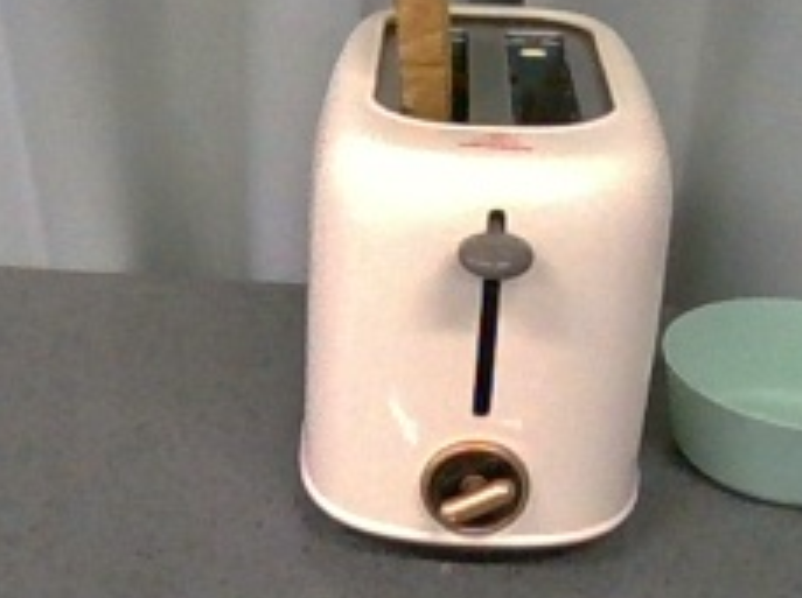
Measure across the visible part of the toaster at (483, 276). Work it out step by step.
Real size ≈ 12.4 cm
Edges: (309, 270), (659, 284)
Apparent size = √((659 − 309)² + (284 − 270)²) = 350 px
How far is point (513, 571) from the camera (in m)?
0.543
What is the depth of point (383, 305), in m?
0.487
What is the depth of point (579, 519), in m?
0.527
